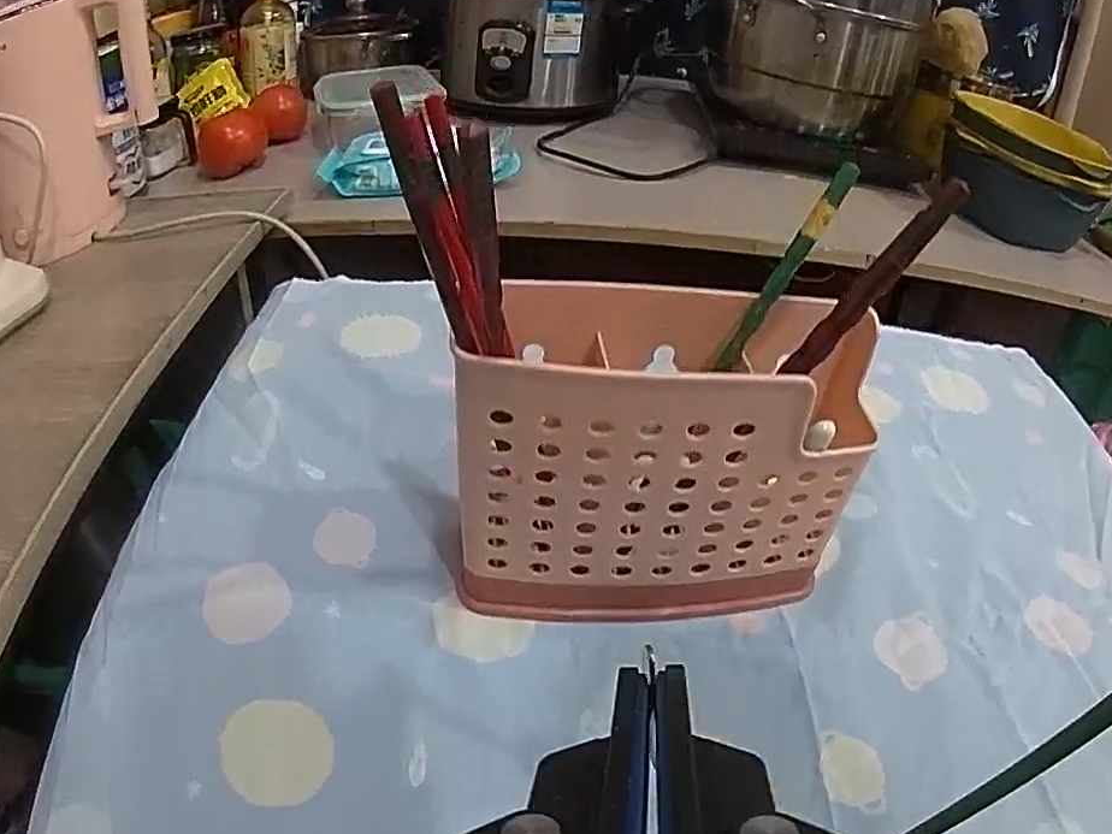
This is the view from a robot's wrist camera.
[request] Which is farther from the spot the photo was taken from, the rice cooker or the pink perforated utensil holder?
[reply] rice cooker
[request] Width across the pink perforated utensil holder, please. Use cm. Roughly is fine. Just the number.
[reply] 18
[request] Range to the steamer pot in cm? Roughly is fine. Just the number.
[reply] 69
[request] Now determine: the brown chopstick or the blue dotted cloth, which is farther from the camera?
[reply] blue dotted cloth
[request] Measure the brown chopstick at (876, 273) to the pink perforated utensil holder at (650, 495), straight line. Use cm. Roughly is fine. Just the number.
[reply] 13
